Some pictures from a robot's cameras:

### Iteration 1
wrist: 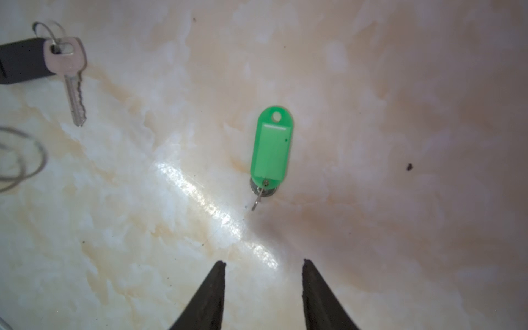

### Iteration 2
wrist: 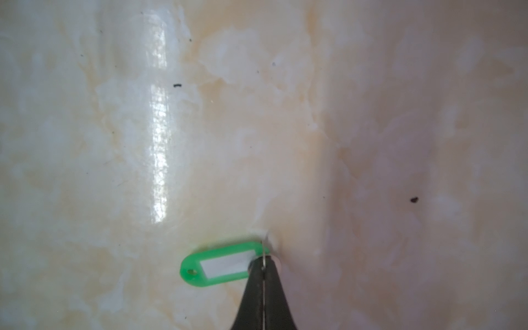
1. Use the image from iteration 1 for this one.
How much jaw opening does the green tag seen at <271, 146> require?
0.022 meters
